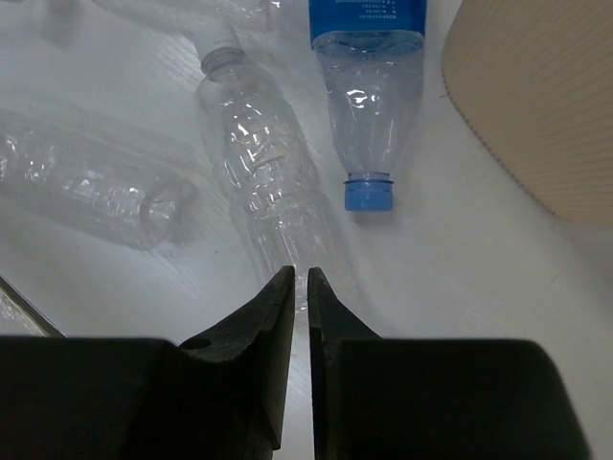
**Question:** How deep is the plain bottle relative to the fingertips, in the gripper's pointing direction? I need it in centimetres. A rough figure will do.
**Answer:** 12

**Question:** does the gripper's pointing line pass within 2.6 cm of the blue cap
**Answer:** No.

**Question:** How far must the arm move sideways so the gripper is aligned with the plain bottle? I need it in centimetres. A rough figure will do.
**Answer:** left 3

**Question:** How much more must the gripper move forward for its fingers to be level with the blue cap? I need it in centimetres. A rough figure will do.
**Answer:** 9

